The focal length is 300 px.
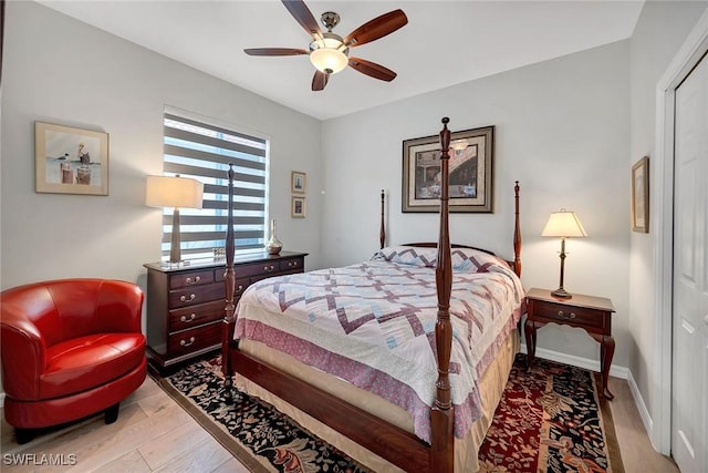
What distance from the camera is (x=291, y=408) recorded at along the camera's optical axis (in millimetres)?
1933

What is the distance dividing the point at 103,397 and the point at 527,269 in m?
3.66

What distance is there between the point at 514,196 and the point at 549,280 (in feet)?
2.99

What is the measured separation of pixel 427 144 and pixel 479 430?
3.03 m

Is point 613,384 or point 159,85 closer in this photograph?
point 613,384

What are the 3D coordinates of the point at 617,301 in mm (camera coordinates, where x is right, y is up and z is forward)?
(2358, -583, 2680)

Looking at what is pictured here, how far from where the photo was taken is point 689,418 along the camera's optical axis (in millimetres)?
1511

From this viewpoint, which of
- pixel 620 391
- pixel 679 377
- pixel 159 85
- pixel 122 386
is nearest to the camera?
pixel 679 377

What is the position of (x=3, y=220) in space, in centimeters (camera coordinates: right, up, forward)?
(-249, 11, 213)

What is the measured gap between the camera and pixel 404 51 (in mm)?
2814

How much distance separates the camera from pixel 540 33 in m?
2.55

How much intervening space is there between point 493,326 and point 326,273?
4.66 ft

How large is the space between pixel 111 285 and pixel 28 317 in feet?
1.63

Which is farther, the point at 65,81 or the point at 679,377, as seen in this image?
the point at 65,81

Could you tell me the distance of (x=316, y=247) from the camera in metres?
4.79

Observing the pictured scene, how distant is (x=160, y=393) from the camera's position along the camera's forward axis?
2344 mm

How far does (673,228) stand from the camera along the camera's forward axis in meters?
1.72

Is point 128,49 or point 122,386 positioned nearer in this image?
point 122,386

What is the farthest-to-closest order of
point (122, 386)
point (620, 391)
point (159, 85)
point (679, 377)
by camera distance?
point (159, 85) > point (620, 391) > point (122, 386) > point (679, 377)

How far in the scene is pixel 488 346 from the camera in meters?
1.83

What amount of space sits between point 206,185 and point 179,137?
545mm

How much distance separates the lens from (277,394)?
6.32 ft

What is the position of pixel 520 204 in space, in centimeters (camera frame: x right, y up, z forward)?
(173, 33, 312)
